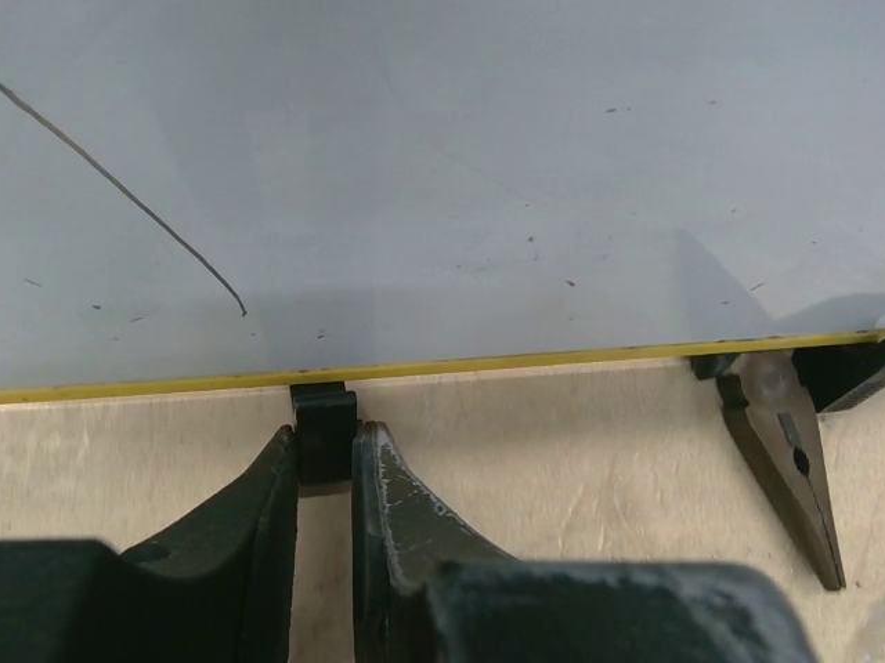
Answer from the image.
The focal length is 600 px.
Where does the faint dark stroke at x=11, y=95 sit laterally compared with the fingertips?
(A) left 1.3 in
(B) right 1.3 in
(A)
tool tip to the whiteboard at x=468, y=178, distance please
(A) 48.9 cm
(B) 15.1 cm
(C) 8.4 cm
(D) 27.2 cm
(C)
